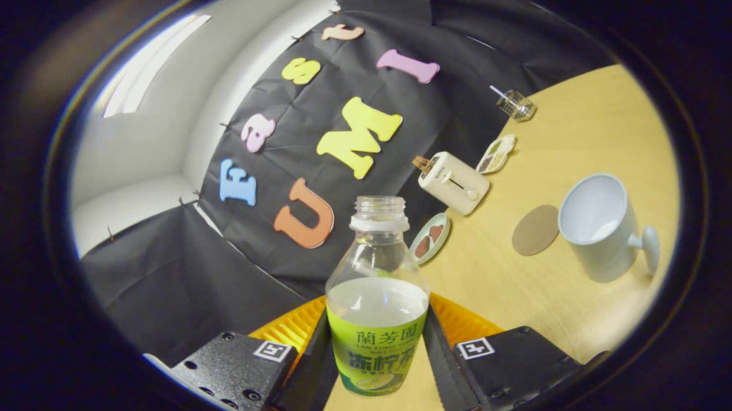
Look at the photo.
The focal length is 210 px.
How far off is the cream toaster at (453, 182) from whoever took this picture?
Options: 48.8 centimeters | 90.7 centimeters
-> 48.8 centimeters
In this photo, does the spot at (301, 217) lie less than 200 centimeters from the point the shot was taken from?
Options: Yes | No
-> Yes
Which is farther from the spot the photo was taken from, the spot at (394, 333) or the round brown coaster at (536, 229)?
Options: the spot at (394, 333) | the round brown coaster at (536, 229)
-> the round brown coaster at (536, 229)
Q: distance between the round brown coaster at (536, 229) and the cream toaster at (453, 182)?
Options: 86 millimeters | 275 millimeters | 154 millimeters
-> 275 millimeters
